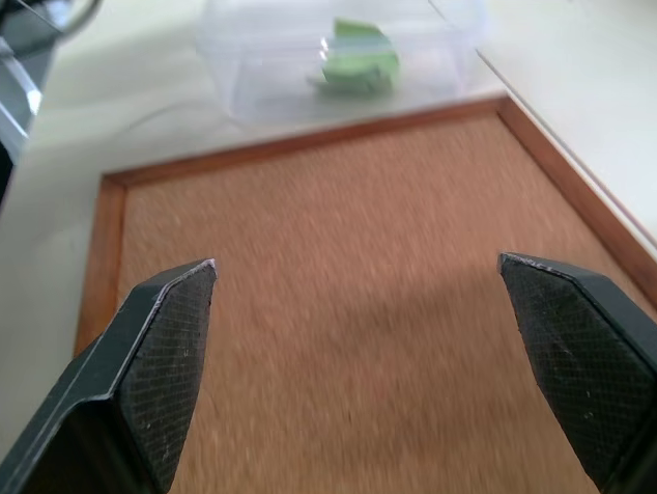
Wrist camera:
Q: Find how much deeper the box @ (247, 83) is than point (304, 460) in this image. Give it in mm.
A: About 187 mm.
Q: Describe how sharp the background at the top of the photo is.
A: Blurry and out of focus
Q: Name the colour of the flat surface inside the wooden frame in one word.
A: Brown
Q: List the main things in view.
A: Two dark gripper fingers, a wood-framed brown board or tray, a clear plastic container with something green, and a pale tabletop are in view.
